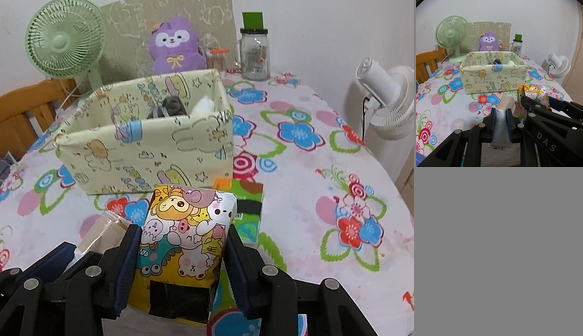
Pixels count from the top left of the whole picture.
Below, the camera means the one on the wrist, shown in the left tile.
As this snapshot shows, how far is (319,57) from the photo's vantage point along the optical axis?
1.960 ft

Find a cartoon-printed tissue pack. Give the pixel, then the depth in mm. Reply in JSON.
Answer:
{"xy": [183, 236], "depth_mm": 103}

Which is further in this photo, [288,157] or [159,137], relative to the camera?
[288,157]

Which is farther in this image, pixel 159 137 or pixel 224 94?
pixel 224 94

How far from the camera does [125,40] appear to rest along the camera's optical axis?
54.6 centimetres

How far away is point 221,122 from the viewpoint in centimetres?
19.0

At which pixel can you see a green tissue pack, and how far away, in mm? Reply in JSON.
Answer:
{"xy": [247, 209], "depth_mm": 195}

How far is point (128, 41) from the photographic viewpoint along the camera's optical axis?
0.551 m

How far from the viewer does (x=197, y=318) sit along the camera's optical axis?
3.30 inches

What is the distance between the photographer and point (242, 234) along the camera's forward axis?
0.176 metres

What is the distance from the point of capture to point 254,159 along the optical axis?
28.4cm

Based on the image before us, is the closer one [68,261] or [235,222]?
[68,261]

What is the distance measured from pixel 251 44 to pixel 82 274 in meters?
0.550

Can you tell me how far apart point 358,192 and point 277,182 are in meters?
0.115

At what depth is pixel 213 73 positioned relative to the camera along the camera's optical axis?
0.294m

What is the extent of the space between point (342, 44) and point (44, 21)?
0.892 meters

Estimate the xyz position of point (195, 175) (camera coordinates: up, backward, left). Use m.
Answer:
(-0.008, -0.232, 0.012)

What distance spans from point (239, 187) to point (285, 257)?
85 mm

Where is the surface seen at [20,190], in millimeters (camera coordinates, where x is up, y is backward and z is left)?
(-39, -278, 337)
